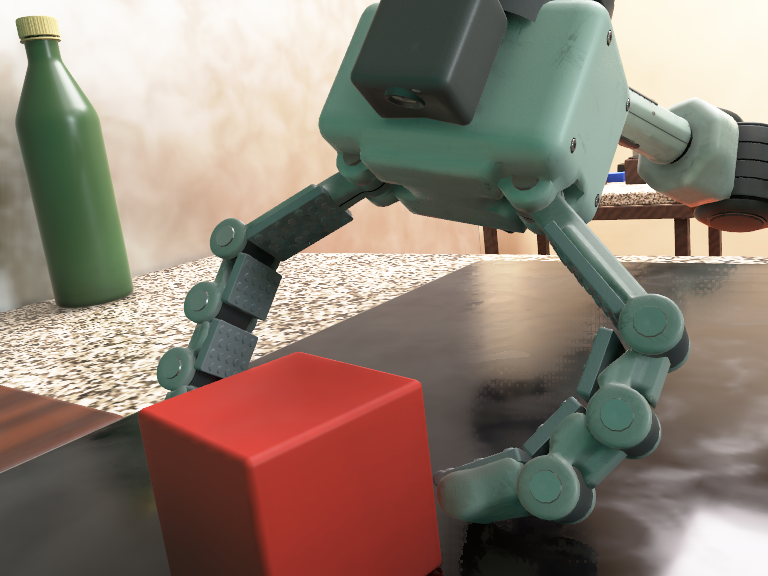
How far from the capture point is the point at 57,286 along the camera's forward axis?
2.122ft

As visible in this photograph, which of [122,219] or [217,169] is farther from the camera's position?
[217,169]

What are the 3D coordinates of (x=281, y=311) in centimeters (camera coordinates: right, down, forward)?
(-8.0, 1.8, 54.3)

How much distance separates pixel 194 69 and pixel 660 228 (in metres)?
2.611

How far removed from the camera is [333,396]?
16.1cm

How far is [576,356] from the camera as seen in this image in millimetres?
313

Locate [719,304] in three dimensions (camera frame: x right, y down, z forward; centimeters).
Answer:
(17.5, 0.9, 36.4)

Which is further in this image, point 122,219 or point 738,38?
point 738,38

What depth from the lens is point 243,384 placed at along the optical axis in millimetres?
177

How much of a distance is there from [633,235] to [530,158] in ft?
10.232

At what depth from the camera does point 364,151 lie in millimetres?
216

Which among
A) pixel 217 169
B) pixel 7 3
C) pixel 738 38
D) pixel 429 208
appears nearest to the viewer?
pixel 429 208

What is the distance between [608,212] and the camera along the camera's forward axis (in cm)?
208.1

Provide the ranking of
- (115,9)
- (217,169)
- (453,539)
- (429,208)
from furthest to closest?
(217,169) > (115,9) > (429,208) > (453,539)

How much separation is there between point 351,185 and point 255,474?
0.405 ft

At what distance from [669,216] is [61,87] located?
5.731 feet

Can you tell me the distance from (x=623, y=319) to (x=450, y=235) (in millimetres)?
1172

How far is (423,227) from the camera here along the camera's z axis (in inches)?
49.67

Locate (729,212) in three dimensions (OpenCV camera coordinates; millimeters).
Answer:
(354, -77, 717)

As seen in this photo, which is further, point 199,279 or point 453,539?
point 199,279

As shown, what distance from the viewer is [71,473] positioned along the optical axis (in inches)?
10.09

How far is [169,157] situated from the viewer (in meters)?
0.824

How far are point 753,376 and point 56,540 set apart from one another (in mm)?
251
